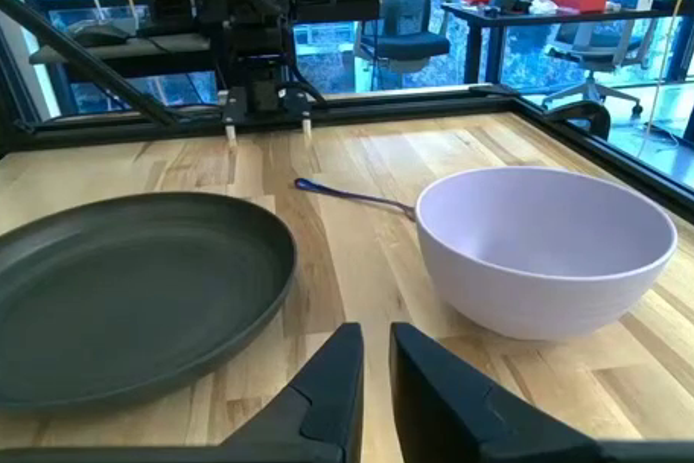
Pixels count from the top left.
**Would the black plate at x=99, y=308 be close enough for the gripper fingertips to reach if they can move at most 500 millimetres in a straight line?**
yes

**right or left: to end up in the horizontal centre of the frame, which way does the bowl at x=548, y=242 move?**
left

